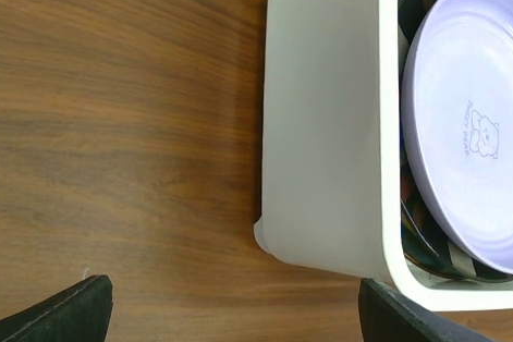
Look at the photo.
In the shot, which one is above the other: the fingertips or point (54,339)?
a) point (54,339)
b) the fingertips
b

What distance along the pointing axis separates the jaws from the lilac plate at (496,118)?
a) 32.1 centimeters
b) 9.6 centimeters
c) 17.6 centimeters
c

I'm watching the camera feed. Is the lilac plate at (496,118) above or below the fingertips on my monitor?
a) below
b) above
b

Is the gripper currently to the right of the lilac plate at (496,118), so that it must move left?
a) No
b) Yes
a

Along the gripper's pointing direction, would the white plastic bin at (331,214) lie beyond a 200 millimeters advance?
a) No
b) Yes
a

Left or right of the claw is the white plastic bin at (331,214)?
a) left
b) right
b

